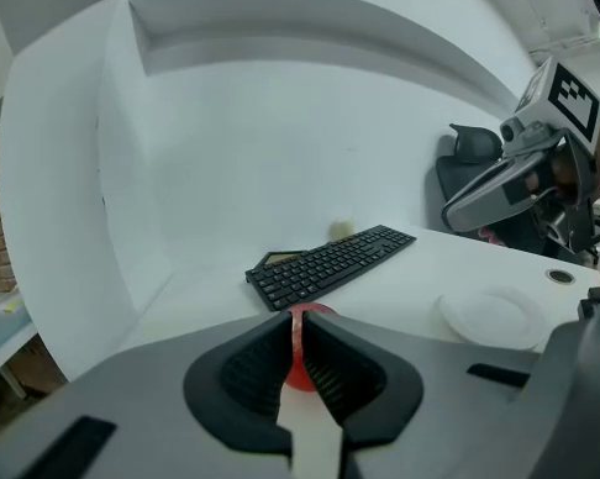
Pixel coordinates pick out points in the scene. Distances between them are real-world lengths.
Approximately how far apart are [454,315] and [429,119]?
0.792 m

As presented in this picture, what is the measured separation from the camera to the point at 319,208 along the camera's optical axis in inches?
21.57

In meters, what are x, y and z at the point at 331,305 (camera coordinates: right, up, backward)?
(0.050, -0.107, -0.292)

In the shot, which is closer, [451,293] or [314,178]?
[451,293]

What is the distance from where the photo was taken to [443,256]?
0.383m

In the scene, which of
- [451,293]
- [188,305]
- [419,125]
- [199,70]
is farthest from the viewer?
[419,125]

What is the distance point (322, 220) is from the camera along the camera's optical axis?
0.559m

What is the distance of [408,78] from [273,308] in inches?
36.30

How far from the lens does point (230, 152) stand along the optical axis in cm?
44.3

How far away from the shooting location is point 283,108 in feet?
1.477

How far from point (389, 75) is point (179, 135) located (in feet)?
2.453

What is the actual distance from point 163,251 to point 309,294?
40.4cm

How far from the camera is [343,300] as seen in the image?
301 mm

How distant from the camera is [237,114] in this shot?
0.423 meters

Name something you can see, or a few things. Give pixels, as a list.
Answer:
- plate (495, 317)

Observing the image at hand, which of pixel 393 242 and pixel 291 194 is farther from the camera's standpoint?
pixel 291 194

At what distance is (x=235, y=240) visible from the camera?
1.641 feet

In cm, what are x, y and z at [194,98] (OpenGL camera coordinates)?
(-28.6, 37.2, -37.9)
